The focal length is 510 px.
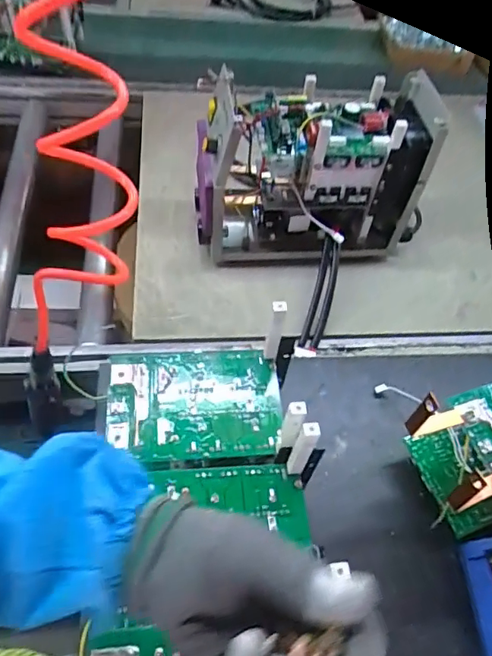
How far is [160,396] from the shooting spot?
49.3 cm

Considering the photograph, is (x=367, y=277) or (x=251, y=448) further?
(x=367, y=277)

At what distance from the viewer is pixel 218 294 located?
0.742 meters

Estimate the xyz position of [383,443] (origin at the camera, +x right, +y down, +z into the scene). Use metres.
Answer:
(0.168, 0.141, 0.623)

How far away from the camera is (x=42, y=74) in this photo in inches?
40.18

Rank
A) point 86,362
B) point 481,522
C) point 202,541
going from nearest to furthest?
point 202,541 < point 481,522 < point 86,362

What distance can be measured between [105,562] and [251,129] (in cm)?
61.5

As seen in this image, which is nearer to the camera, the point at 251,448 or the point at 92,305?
the point at 251,448

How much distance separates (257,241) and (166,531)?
0.569 metres

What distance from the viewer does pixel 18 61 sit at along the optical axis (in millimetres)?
993

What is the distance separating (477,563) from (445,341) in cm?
30.8

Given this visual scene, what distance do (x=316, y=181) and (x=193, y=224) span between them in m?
0.197

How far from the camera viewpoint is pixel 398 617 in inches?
20.43

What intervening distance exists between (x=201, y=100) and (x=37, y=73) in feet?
1.077

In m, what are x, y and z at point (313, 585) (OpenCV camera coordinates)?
(0.034, 0.130, 0.257)

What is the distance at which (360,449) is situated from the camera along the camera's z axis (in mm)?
617

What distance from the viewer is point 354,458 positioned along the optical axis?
2.006ft

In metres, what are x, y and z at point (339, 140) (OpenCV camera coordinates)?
(0.120, -0.241, 0.653)

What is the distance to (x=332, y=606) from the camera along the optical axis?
0.251 meters

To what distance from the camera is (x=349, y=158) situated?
0.673m

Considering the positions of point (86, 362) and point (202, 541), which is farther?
point (86, 362)

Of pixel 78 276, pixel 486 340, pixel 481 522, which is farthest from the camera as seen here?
pixel 486 340

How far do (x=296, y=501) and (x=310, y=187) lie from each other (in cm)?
43.4
